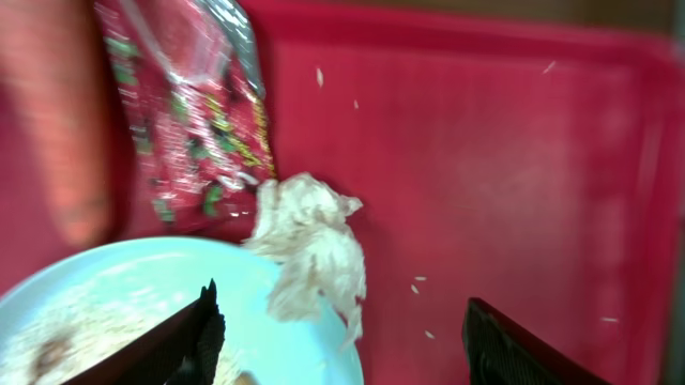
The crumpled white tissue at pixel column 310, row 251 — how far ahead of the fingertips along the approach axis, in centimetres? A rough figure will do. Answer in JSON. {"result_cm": 6}
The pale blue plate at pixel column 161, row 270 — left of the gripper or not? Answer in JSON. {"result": true}
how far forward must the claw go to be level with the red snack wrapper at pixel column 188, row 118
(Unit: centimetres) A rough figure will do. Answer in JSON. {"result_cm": 9}
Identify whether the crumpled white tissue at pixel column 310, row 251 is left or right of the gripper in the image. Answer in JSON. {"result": "left"}
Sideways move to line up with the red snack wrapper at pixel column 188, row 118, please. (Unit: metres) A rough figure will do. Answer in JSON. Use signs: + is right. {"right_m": -0.07}
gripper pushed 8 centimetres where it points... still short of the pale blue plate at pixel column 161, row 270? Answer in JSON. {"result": false}
